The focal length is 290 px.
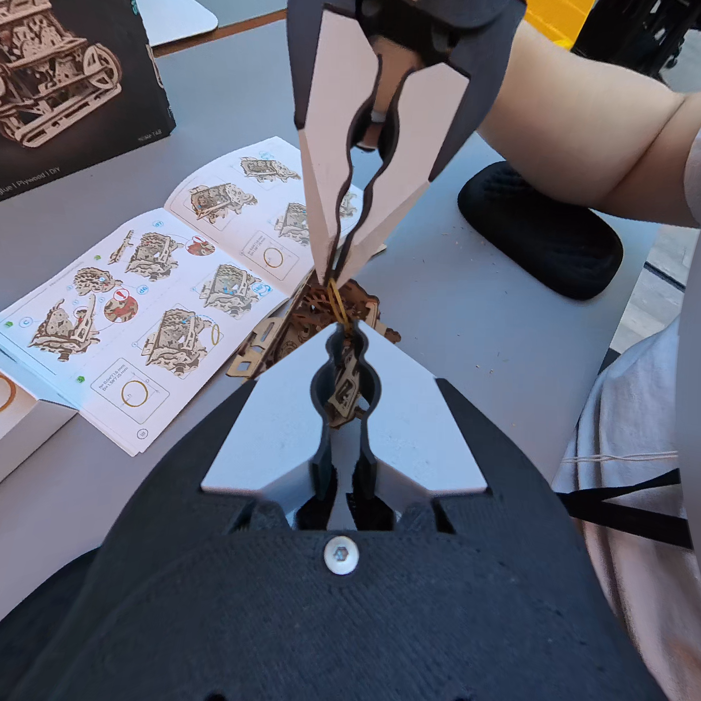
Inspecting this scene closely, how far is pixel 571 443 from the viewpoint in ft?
0.801

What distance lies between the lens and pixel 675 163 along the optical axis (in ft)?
0.800

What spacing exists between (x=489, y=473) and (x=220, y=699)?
0.194 feet

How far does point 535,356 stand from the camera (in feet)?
0.884

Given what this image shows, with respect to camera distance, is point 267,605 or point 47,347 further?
point 47,347

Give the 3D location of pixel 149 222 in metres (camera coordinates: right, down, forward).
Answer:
(-0.167, -0.107, 0.245)

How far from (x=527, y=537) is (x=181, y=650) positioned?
2.34 inches

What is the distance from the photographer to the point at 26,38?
0.189 m

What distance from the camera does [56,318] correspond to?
0.205 metres

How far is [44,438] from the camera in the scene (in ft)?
0.581

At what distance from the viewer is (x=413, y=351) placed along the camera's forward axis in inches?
9.83

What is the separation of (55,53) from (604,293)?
20.11 inches

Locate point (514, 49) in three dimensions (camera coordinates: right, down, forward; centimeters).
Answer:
(12.1, -22.1, 21.6)

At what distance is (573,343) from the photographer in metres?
0.282

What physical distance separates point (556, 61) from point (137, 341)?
0.377 m

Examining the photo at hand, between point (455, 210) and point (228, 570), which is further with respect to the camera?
point (455, 210)

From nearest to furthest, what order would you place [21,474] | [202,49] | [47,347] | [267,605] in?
[267,605] < [21,474] < [47,347] < [202,49]
